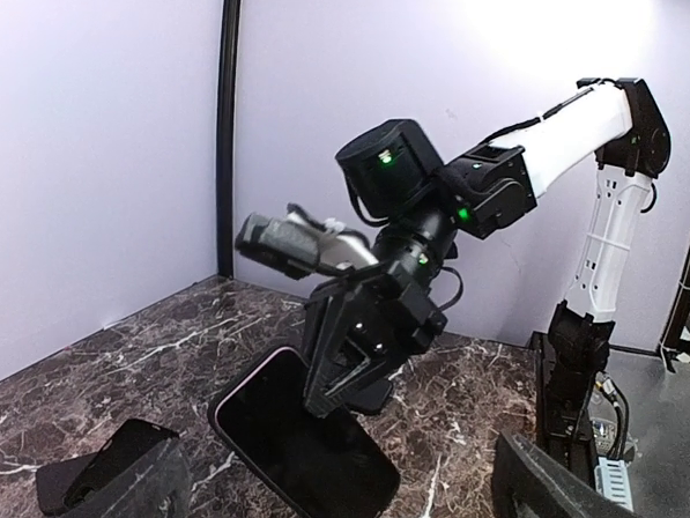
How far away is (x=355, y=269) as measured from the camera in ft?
0.885

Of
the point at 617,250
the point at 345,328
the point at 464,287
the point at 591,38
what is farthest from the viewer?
the point at 464,287

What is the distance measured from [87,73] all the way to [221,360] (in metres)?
0.524

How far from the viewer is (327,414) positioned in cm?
24.0

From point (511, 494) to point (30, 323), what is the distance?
2.262ft

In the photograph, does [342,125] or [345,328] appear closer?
[345,328]

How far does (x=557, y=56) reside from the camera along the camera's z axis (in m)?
0.561

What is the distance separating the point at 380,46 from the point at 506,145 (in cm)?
46.8

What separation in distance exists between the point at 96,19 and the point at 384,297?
2.156 feet

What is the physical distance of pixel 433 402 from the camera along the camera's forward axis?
20.28 inches

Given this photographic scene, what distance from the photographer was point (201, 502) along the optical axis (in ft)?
1.076

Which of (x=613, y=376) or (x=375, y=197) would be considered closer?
(x=375, y=197)

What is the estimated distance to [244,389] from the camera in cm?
21.7

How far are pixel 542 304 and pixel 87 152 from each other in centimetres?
87.1

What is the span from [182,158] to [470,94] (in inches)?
23.29

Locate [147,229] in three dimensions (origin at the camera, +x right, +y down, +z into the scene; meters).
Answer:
(-0.393, -0.058, 0.722)

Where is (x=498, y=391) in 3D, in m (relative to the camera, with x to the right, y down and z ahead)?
(0.229, 0.196, 0.538)

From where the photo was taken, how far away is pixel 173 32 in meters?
0.657

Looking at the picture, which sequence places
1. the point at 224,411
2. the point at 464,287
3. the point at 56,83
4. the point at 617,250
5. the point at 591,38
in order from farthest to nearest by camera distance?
the point at 464,287, the point at 591,38, the point at 56,83, the point at 617,250, the point at 224,411

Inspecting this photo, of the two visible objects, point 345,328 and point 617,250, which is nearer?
point 345,328

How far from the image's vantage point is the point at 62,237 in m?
0.540

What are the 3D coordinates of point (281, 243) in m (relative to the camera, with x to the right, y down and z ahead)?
(-0.040, -0.010, 0.248)

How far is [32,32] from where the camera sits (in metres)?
0.394
